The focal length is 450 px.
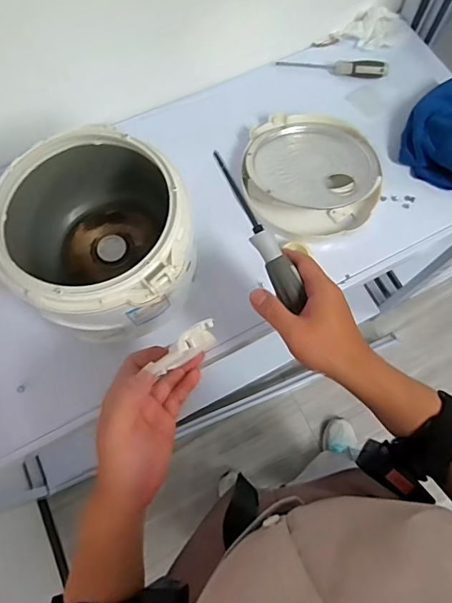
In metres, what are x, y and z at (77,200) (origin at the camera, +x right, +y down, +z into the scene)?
(-0.183, -0.127, 0.549)

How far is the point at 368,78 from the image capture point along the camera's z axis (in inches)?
28.67

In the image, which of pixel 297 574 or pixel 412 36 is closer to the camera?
pixel 297 574

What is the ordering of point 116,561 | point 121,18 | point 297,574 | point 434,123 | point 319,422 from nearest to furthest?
point 297,574 → point 116,561 → point 434,123 → point 121,18 → point 319,422

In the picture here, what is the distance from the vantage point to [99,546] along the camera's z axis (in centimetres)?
39.5

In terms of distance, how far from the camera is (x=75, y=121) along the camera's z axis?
768 mm

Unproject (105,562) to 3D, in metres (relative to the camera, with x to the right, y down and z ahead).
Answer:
(-0.097, 0.209, 0.393)

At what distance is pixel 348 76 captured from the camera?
2.413 ft

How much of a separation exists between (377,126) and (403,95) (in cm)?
8.9

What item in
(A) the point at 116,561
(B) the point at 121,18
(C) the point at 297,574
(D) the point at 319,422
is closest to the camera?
(C) the point at 297,574

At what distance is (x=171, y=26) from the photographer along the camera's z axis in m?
0.743

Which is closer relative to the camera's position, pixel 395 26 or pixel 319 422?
pixel 395 26

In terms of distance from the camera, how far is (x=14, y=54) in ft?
2.213

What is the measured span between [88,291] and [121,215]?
184mm

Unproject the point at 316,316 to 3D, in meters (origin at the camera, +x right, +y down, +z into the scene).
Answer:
(0.087, 0.013, 0.434)

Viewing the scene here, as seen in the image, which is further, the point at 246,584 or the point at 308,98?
the point at 308,98

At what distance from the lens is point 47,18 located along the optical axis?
26.76 inches

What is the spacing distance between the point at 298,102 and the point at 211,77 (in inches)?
7.08

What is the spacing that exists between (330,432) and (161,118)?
1068mm

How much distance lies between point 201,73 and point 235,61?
6.7 centimetres

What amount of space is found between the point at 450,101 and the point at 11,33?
2.260ft

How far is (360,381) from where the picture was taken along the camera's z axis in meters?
0.429

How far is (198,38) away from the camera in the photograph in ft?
2.492
